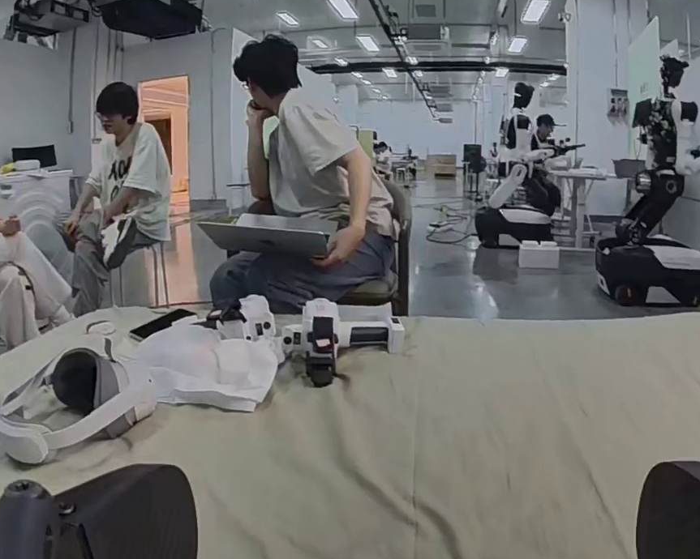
**Question:** Can you measure point <130, 67> to point <132, 246>? (Unit: m)
**Answer:** As the crow flies, point <130, 67> to point <132, 246> is 6.24 m.

**Question:** Of point <51, 30> and point <515, 118>, which one is farther from the camera?
**Answer:** In terms of distance to the camera, between point <515, 118> and point <51, 30> the larger belongs to point <51, 30>.

**Question:** How much distance separates the camera from point <132, 246>? (Unit: m)
**Answer:** Looking through the camera, point <132, 246> is about 2.15 m away.

**Question:** Please tell me the depth of point <497, 373> as seen from the camera. (Unit: m)
**Answer:** The camera sees point <497, 373> at a depth of 0.75 m.

**Question:** I'd like the distance from the camera to point <629, 226>. (Unit: m)
**Answer:** Point <629, 226> appears at a camera distance of 2.42 m.

**Question:** Looking at this photo, what's the depth of point <355, 507>? (Unit: m)
**Answer:** From the look of it, point <355, 507> is 0.46 m from the camera.

**Question:** What's the z-distance of point <130, 67> from the camera? (Unit: m)
**Answer:** The camera is separated from point <130, 67> by 6.71 m.

